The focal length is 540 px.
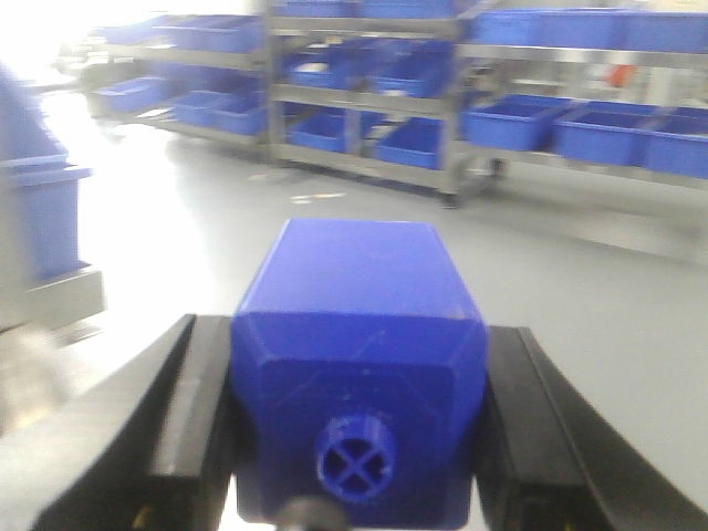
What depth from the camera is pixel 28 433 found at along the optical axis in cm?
7.5

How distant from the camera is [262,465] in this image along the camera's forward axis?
9.5 cm

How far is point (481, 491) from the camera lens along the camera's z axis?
94 mm

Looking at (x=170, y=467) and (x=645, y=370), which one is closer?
(x=170, y=467)

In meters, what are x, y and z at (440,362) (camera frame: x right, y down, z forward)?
(0.017, 0.019, 0.087)

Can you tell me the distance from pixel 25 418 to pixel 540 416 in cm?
59.7

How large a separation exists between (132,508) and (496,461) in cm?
5.3

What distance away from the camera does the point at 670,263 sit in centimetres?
243.7

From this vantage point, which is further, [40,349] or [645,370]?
[645,370]

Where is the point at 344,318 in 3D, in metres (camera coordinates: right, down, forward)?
(0.001, 0.013, 0.092)

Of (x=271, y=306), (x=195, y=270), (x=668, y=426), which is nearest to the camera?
(x=271, y=306)

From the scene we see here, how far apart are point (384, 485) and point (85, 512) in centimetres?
4.4

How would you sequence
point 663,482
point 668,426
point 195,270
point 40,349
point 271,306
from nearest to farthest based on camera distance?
1. point 663,482
2. point 271,306
3. point 40,349
4. point 668,426
5. point 195,270

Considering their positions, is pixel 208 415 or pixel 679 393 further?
pixel 679 393

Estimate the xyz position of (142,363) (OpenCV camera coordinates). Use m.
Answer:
(-0.033, 0.021, 0.094)

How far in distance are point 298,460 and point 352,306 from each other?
0.091ft

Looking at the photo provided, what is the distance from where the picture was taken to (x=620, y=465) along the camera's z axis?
7.5 centimetres

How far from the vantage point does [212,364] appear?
98mm

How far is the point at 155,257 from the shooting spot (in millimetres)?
2468

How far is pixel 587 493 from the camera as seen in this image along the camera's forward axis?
71mm

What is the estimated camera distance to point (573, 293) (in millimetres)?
2241

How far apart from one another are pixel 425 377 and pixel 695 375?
188.9 cm

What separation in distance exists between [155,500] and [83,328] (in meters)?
0.645
